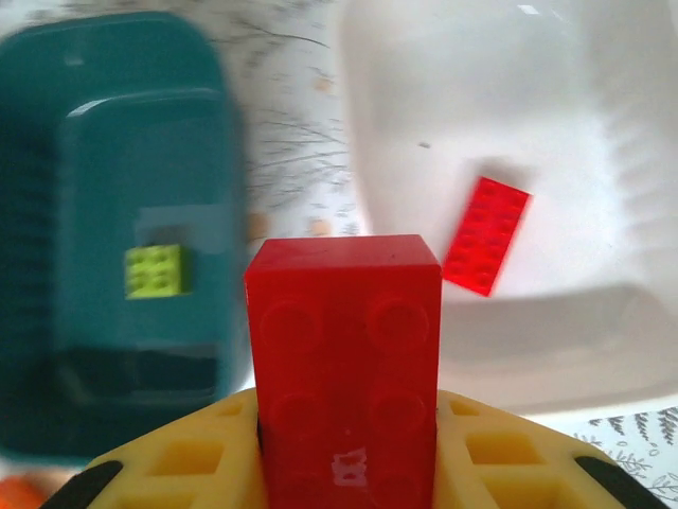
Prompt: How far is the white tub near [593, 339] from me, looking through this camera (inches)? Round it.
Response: 9 in

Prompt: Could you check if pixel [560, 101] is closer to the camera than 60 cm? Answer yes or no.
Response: yes

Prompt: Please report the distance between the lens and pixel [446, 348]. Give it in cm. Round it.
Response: 25 cm

